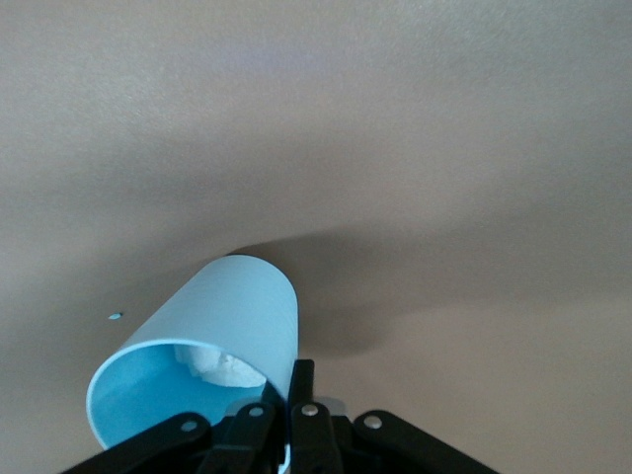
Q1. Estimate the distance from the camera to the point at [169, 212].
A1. Maybe 0.203 meters.

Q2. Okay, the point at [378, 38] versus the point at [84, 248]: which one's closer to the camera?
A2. The closer one is the point at [378, 38].

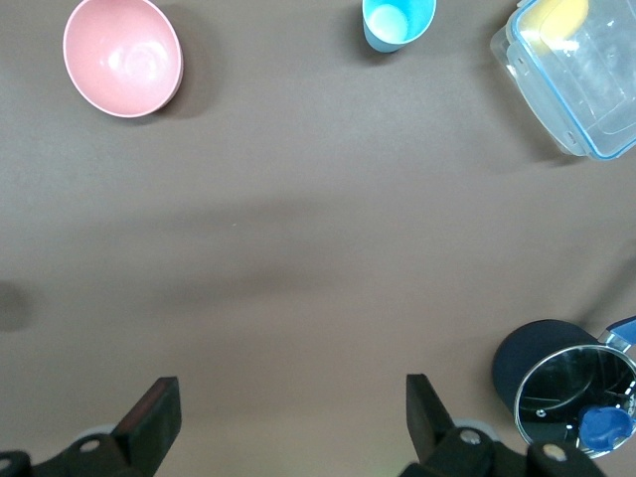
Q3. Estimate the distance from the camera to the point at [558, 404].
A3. Maybe 0.566 meters.

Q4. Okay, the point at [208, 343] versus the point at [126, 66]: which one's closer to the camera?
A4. The closer one is the point at [126, 66].

